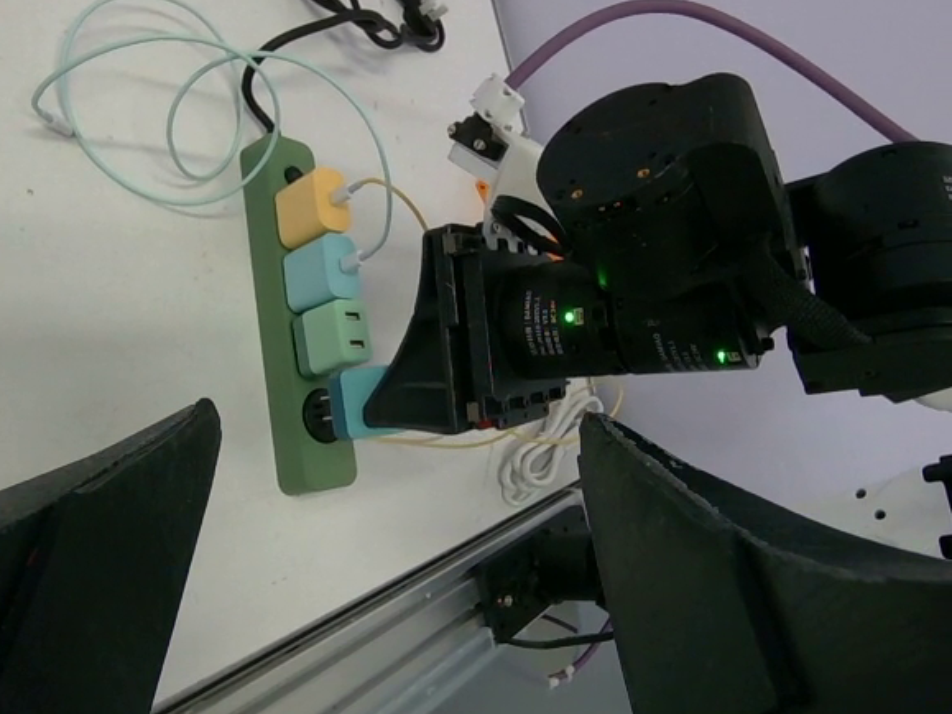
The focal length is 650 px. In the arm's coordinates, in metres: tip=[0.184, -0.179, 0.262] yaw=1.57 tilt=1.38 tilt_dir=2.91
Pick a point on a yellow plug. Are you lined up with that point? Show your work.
Yellow plug: pixel (306, 211)
Spot straight below the gripper: (3, 513)
Offset right in the image ~ 0.108 m
Offset up in the image ~ 0.197 m
Image right, in the arm's axes = (cos(yaw), sin(yaw)) = (cos(1.57), sin(1.57)) = (0.001, 1.000)
Image up, in the arm's axes = (-sin(yaw), cos(yaw)) = (-1.000, 0.001)
Move = offset right * image right + offset up * image up = 0.108 * (0.001, 1.000) + 0.197 * (-1.000, 0.001) = (-0.197, 0.108) m
New position = tip + move = (0.184, -0.179) + (-0.197, 0.108) = (-0.013, -0.071) m
Length of the move = sqrt((-0.197)**2 + 0.108**2) = 0.225 m
Lined up (within 0.02 m)? 0.225 >= 0.02, so no
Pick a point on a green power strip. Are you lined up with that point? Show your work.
Green power strip: pixel (311, 466)
Spot straight below the gripper: (3, 513)
Offset right in the image ~ 0.158 m
Offset up in the image ~ 0.046 m
Image right, in the arm's axes = (cos(yaw), sin(yaw)) = (cos(1.57), sin(1.57)) = (0.001, 1.000)
Image up, in the arm's axes = (-sin(yaw), cos(yaw)) = (-1.000, 0.001)
Move = offset right * image right + offset up * image up = 0.158 * (0.001, 1.000) + 0.046 * (-1.000, 0.001) = (-0.046, 0.158) m
New position = tip + move = (0.184, -0.179) + (-0.046, 0.158) = (0.138, -0.021) m
Length of the move = sqrt((-0.046)**2 + 0.158**2) = 0.165 m
Lined up (within 0.02 m)? 0.165 >= 0.02, so no
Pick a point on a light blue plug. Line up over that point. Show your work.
Light blue plug: pixel (314, 277)
Spot straight below the gripper: (3, 513)
Offset right in the image ~ 0.120 m
Offset up in the image ~ 0.154 m
Image right, in the arm's axes = (cos(yaw), sin(yaw)) = (cos(1.57), sin(1.57)) = (0.001, 1.000)
Image up, in the arm's axes = (-sin(yaw), cos(yaw)) = (-1.000, 0.001)
Move = offset right * image right + offset up * image up = 0.120 * (0.001, 1.000) + 0.154 * (-1.000, 0.001) = (-0.154, 0.120) m
New position = tip + move = (0.184, -0.179) + (-0.154, 0.120) = (0.030, -0.059) m
Length of the move = sqrt((-0.154)**2 + 0.120**2) = 0.195 m
Already lined up (within 0.02 m)? 0.195 >= 0.02, so no
